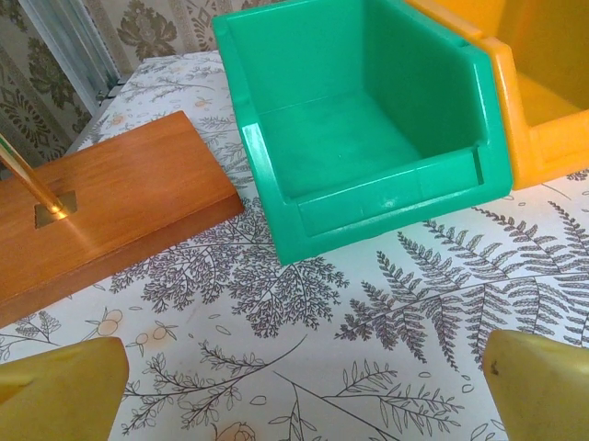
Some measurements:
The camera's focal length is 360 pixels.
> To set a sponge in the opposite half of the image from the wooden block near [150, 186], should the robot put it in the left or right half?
right
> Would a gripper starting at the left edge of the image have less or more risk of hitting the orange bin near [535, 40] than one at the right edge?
less
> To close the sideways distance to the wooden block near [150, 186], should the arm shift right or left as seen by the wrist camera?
left
